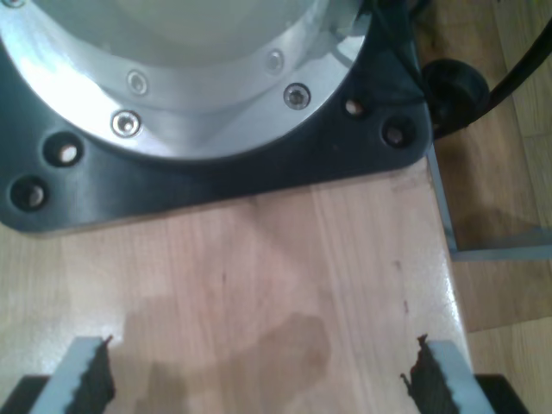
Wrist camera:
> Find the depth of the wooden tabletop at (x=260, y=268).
6.9 in
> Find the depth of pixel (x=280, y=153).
6.3 in
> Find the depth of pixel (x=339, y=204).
7.0 in
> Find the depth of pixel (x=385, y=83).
6.8 in
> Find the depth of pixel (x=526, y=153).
33.8 in
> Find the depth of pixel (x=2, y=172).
6.5 in
